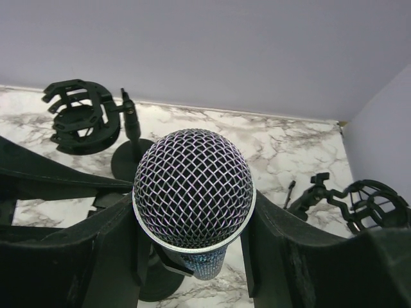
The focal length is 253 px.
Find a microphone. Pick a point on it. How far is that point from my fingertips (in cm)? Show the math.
Where the fingertips would meet: pixel (196, 188), depth: about 14.9 cm
Microphone: pixel (192, 186), depth: about 9.2 cm
Ahead = object depth - fingertip depth = 9.2 - 14.9 = -5.7 cm
Right of the fingertips: about 0.1 cm
Down from the fingertips: about -0.8 cm
Total distance = sqrt(ahead^2 + right^2 + down^2) = sqrt((-5.7)^2 + 0.1^2 + (-0.8)^2) = 5.8 cm
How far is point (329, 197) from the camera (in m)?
0.322
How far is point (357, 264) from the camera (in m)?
0.040
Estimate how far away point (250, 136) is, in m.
0.589
